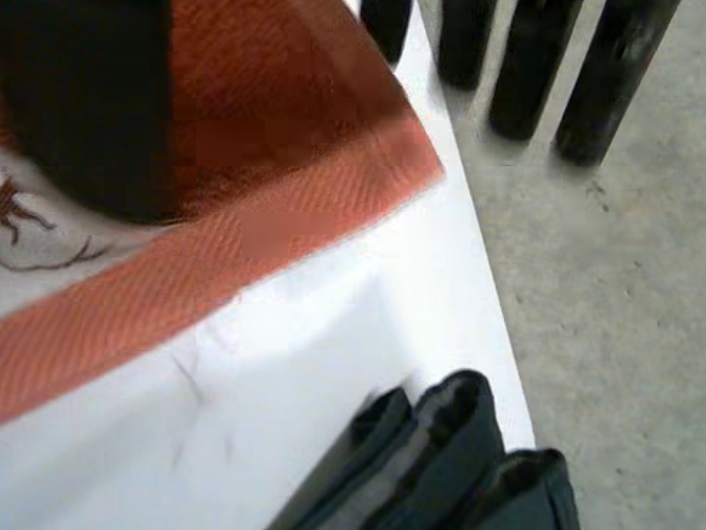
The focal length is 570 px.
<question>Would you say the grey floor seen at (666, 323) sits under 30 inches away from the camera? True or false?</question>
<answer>True.</answer>
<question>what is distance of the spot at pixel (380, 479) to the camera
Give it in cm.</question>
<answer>Approximately 19.8 centimeters.</answer>
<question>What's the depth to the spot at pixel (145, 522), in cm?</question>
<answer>About 14.8 centimeters.</answer>
